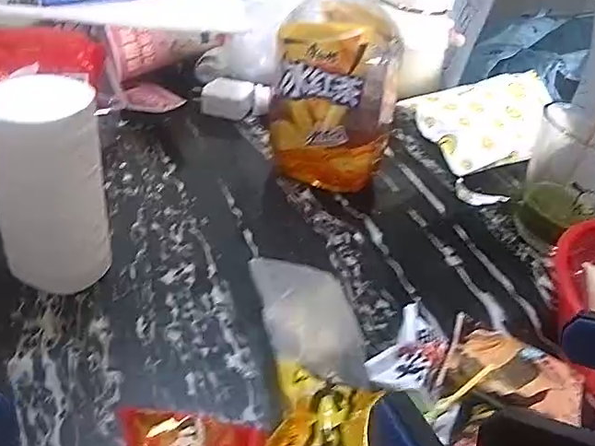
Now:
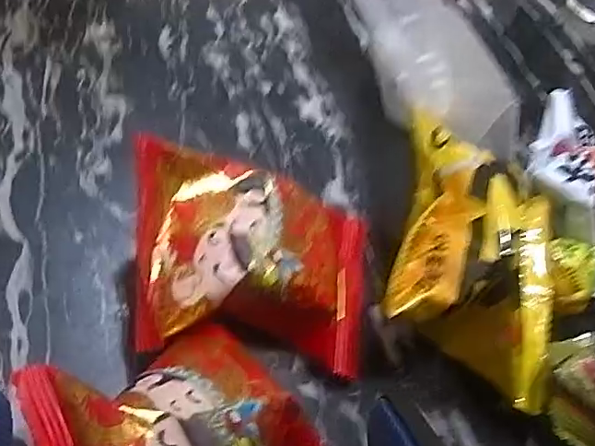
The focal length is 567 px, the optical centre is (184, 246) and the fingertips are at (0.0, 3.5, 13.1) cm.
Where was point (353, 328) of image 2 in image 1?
out of view
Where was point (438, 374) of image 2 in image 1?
out of view
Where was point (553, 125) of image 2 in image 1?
[402, 334]
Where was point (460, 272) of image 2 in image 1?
out of view
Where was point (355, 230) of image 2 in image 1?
[258, 436]
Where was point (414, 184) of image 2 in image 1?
[284, 406]
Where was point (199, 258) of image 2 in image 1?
out of view
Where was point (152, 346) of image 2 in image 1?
out of view
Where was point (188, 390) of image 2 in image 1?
out of view
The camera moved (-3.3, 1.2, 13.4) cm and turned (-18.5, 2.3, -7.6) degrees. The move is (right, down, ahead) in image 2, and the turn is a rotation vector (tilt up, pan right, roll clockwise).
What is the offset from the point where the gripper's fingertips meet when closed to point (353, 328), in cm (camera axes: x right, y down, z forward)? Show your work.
Match in image 1: out of view, so can't triangulate
Depth ≈ 14.5 cm
Right of the camera ≈ 4.5 cm
Down from the camera ≈ 2.2 cm
Offset = (right, down, depth) − fingertips = (4.5, 2.2, 14.5) − (0.0, 3.5, 13.1) = (4.5, -1.3, 1.4) cm
Between the fingers? no
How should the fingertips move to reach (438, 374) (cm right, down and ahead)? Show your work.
Match in image 1: out of view, so can't triangulate
Depth ≈ 15.0 cm
Right of the camera ≈ 7.4 cm
Down from the camera ≈ 3.7 cm
Offset = (right, down, depth) − fingertips = (7.4, 3.7, 15.0) − (0.0, 3.5, 13.1) = (7.4, 0.2, 1.9) cm
Between the fingers? no
